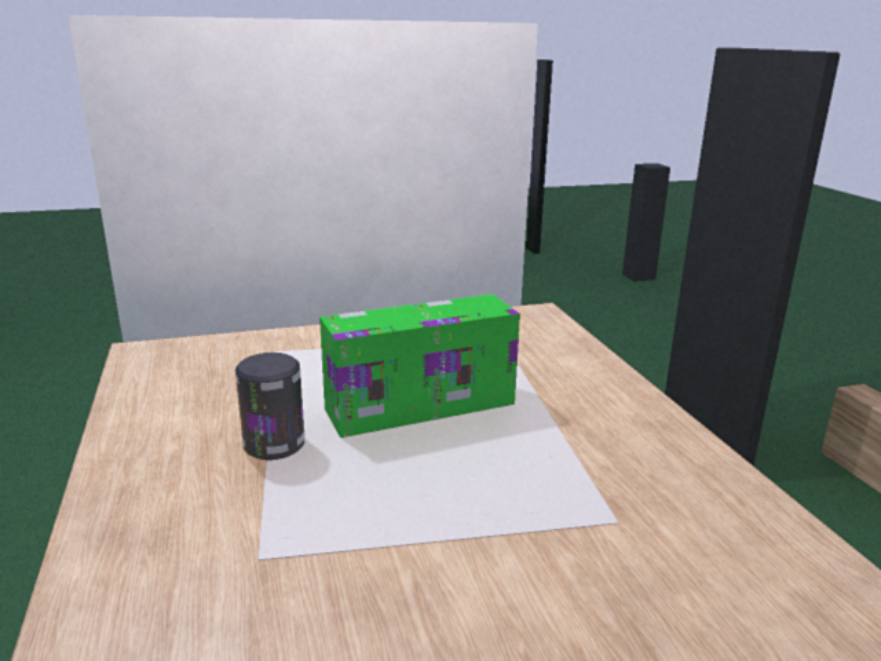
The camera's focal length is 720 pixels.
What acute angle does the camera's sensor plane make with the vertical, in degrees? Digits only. 23
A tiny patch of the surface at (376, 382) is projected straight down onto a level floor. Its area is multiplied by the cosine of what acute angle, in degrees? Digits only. 90
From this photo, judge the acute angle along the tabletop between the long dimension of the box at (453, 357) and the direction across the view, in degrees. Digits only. 22
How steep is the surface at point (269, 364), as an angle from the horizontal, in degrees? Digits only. 0
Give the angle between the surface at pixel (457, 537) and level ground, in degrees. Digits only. 5
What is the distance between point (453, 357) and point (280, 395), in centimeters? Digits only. 23
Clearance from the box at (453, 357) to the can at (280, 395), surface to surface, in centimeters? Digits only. 4
